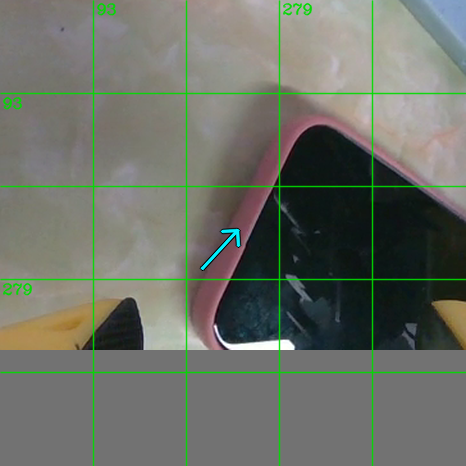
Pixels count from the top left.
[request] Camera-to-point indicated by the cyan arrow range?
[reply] about 0.137 m
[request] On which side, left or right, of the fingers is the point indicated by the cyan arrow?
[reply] left
